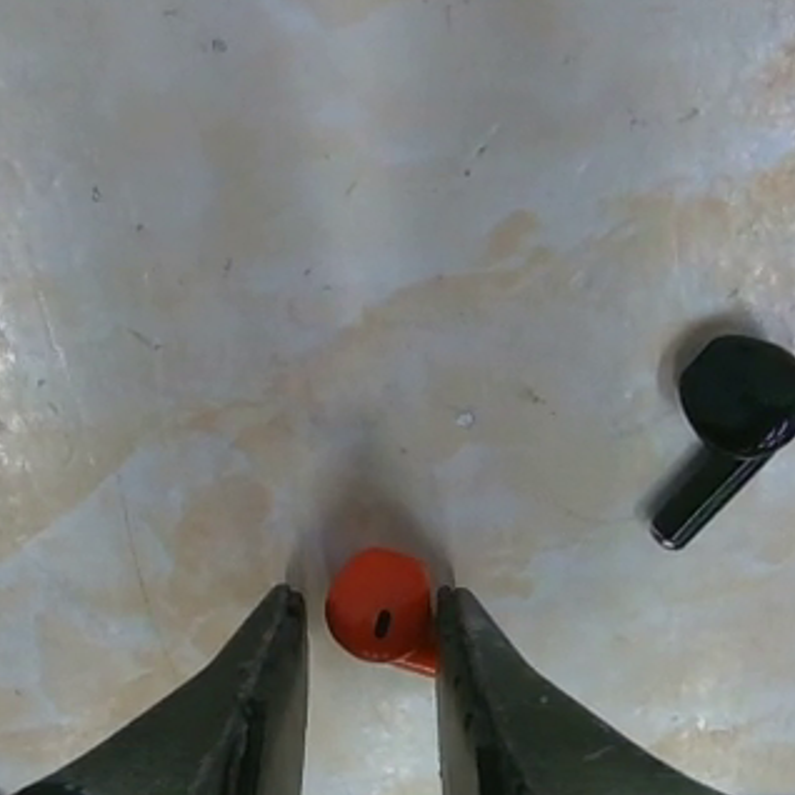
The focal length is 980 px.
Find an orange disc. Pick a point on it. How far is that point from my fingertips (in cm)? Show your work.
Where the fingertips would meet: at (374, 615), depth: about 14.9 cm
Orange disc: at (381, 601), depth: about 14.0 cm
Forward = object depth - fingertip depth = 14.0 - 14.9 = -0.9 cm
Right of the fingertips: about 0.1 cm
Down from the fingertips: about -0.3 cm
Total distance = sqrt(forward^2 + right^2 + down^2) = sqrt((-0.9)^2 + 0.1^2 + (-0.3)^2) = 1.0 cm
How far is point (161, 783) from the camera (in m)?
0.08
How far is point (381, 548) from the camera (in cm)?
14.5
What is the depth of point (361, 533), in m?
0.14
